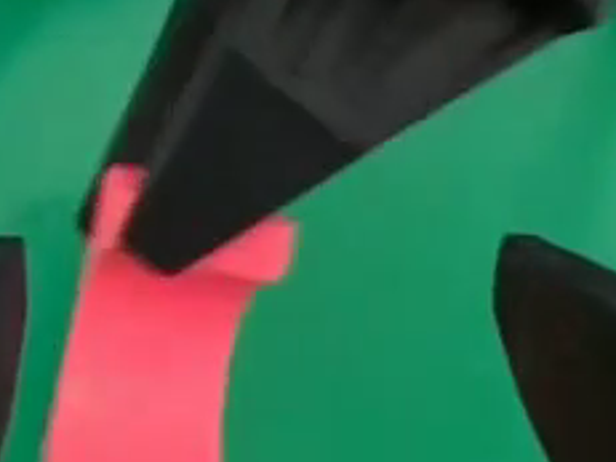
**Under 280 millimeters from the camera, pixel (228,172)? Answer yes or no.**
yes

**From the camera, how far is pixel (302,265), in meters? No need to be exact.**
0.30 meters

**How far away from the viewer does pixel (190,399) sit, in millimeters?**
163 millimeters

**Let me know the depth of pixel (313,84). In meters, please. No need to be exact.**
0.13 meters

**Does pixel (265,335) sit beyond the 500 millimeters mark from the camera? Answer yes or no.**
no

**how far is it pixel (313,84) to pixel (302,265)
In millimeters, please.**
166 millimeters

